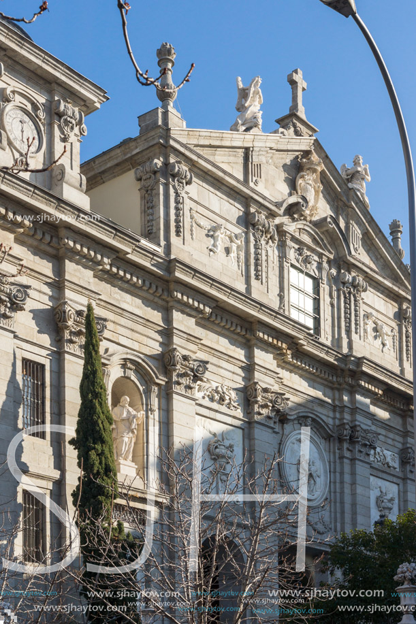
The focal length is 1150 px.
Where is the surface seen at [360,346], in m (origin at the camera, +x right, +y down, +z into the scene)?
(4.92, 1.12, 37.00)

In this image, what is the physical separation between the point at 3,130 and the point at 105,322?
5.00 metres

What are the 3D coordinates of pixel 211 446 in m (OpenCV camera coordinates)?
(0.09, 3.44, 29.47)

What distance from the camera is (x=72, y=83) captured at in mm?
27188

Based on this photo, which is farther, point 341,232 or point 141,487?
point 341,232

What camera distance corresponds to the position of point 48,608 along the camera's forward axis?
19391 millimetres

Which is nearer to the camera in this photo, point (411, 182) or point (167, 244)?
point (411, 182)

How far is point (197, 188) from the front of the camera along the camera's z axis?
3125 cm

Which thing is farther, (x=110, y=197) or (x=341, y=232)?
(x=341, y=232)

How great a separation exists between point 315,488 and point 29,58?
1498 centimetres

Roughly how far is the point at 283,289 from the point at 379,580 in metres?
10.2

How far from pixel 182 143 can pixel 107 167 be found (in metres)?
2.16

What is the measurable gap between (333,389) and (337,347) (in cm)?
142

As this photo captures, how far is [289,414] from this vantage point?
32656mm

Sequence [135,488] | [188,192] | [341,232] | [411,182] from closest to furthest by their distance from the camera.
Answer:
[411,182]
[135,488]
[188,192]
[341,232]

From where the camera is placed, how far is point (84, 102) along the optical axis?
27.8 meters

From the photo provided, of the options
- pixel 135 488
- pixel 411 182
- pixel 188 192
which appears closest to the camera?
pixel 411 182

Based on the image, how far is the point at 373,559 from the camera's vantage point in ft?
89.5

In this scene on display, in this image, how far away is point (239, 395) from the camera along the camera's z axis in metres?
31.0

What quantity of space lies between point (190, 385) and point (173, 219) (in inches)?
174

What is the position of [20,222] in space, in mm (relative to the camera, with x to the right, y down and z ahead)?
(-4078, -1936, 24906)

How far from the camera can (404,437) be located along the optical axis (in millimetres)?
38406

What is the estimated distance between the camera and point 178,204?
30.2 meters
